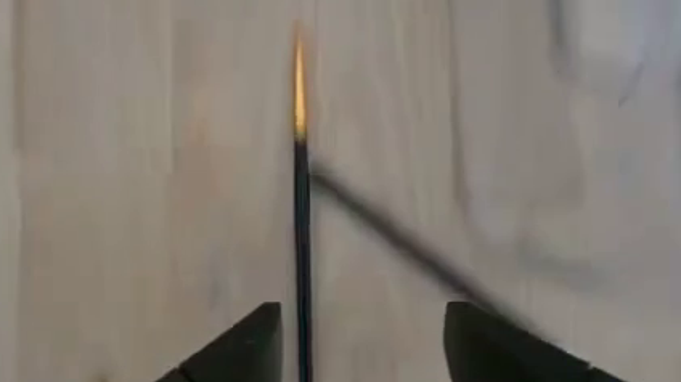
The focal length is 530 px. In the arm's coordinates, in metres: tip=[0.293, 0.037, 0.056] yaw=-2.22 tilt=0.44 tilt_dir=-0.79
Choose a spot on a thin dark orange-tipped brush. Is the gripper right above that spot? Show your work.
Thin dark orange-tipped brush: at (302, 231)
Spot straight below the gripper: (337, 302)
Offset right in the image ≈ -0.011 m
Offset up in the image ≈ 0.022 m
Image right, in the arm's axes = (cos(yaw), sin(yaw)) = (cos(-2.22), sin(-2.22)) = (-0.605, -0.797)
Image up, in the arm's axes = (-sin(yaw), cos(yaw)) = (0.797, -0.605)
Move = offset right * image right + offset up * image up = -0.011 * (-0.605, -0.797) + 0.022 * (0.797, -0.605) = (0.024, -0.005) m
New position = tip + move = (0.293, 0.037) + (0.024, -0.005) = (0.317, 0.032) m
Length of the move = sqrt(0.024^2 + (-0.005)^2) = 0.025 m
Lined up (within 0.02 m)? 0.025 >= 0.02, so no
